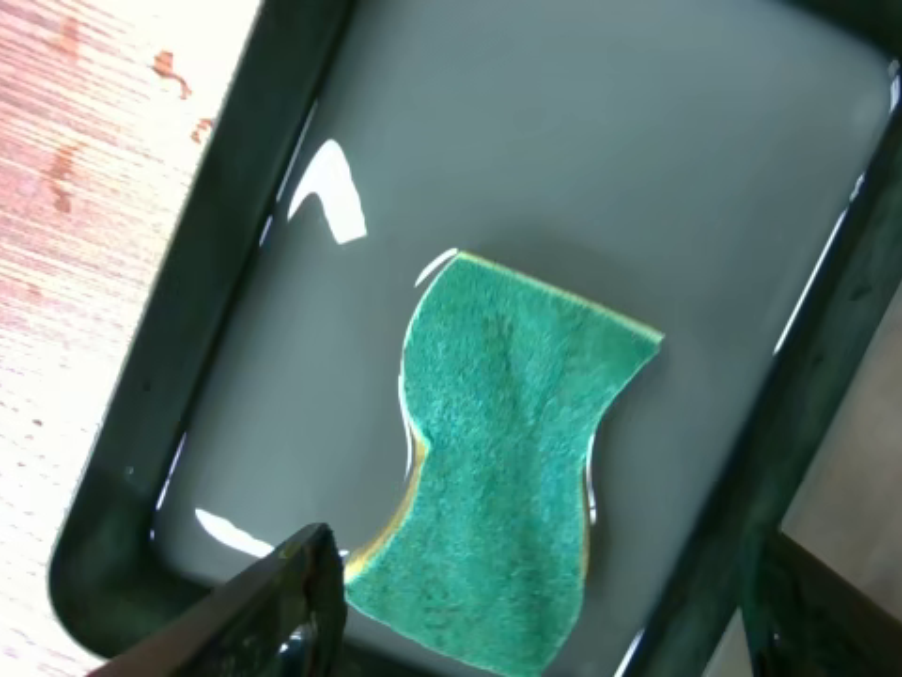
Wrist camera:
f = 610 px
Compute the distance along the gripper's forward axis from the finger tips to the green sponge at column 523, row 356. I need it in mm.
84 millimetres.

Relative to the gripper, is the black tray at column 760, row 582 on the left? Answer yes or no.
No.

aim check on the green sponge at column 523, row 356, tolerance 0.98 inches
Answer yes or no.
Yes.

